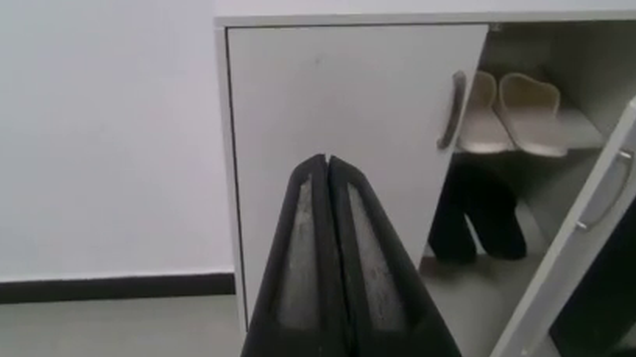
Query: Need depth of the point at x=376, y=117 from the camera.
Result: around 470 mm
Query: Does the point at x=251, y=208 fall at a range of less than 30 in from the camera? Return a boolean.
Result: true
